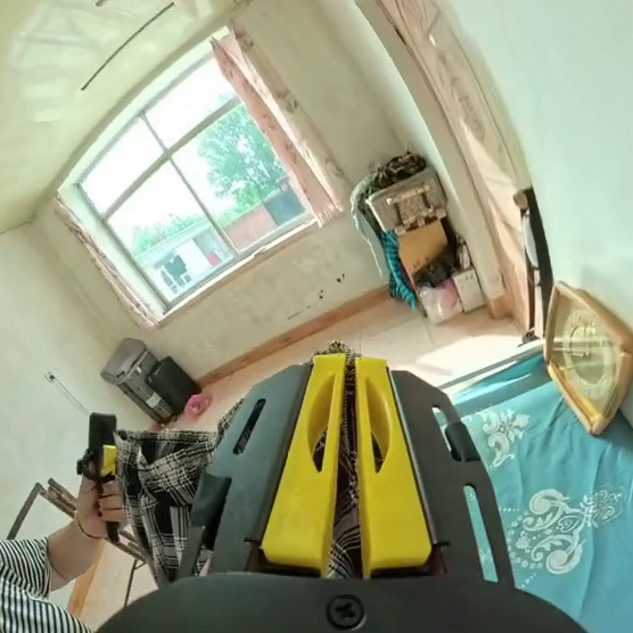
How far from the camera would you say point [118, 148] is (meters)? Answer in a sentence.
Point [118, 148] sits about 3.10 metres away.
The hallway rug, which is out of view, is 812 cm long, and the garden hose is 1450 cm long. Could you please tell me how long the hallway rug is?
812 cm
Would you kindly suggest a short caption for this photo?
Handling checkered fabric in a sunlit room
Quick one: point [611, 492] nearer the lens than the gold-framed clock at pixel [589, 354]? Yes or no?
yes
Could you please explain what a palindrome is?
A palindrome is a word or phrase that reads the same forwards and backwards, such as "level".
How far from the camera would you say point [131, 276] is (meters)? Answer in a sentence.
Its depth is about 3.66 metres.
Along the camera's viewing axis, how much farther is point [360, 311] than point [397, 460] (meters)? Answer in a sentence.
It's 3.44 metres farther away.
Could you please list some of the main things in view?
Window, curtains, clock, checkered cloth, gripper, suitcase-like cases, blue cloth
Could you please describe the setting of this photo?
It is a bright indoor room with pale walls and a light-coloured floor.
